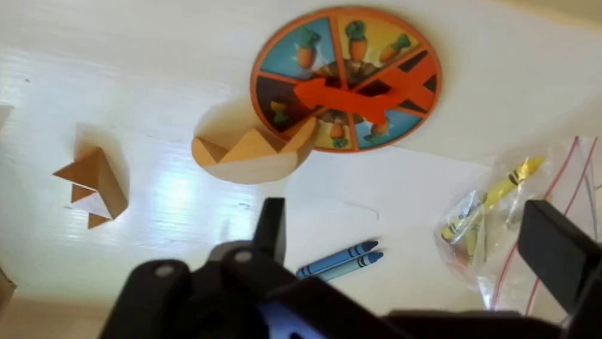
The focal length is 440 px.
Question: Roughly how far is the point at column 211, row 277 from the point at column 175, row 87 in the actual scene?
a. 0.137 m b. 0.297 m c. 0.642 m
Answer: a.

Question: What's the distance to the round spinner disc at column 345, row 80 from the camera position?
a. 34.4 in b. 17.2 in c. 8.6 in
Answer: c.

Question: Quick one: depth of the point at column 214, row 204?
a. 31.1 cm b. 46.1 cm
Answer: a.

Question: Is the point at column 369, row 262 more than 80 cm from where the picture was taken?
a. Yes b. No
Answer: b.

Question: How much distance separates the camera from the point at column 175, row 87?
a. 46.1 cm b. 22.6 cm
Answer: b.

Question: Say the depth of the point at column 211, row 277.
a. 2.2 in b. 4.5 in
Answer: b.

